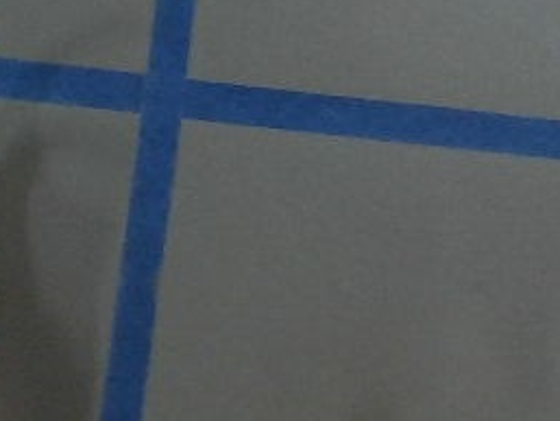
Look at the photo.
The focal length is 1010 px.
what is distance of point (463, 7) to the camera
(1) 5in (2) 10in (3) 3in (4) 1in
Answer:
(2) 10in
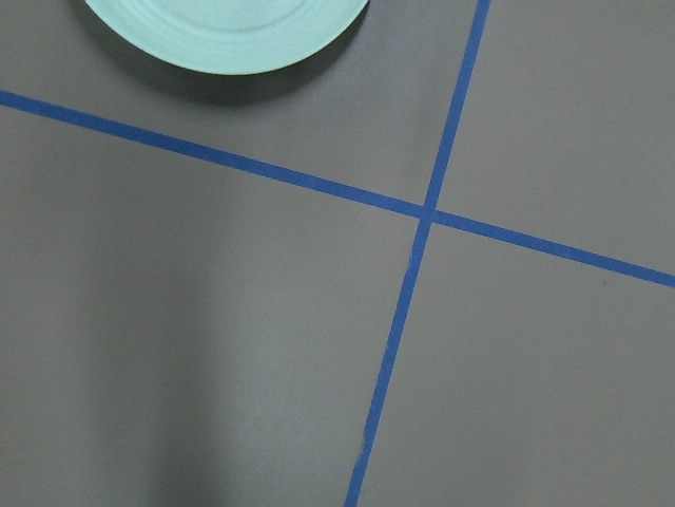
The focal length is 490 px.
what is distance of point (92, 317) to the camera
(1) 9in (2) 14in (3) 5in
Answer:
(2) 14in
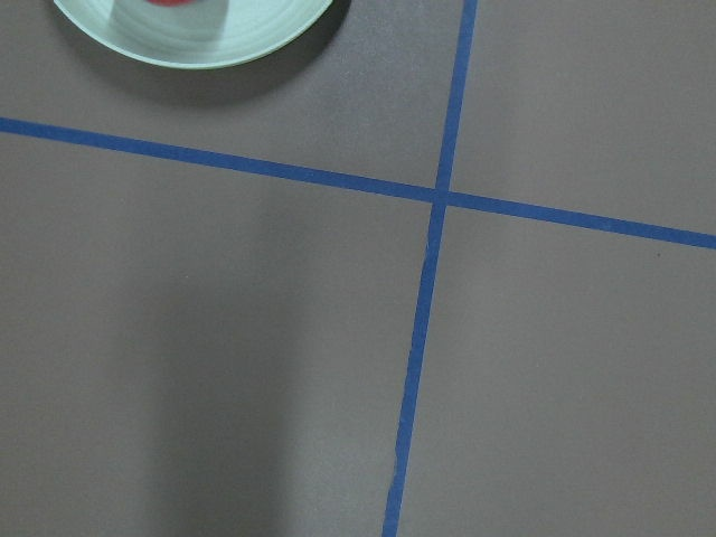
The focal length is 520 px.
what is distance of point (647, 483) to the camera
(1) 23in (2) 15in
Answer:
(2) 15in
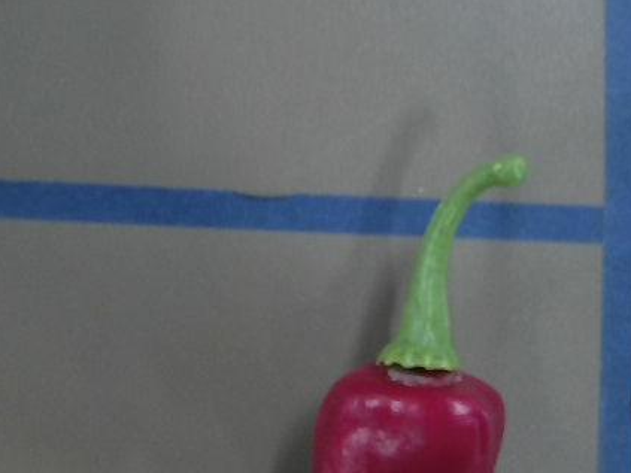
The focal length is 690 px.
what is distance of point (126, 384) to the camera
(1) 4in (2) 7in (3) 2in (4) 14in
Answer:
(2) 7in
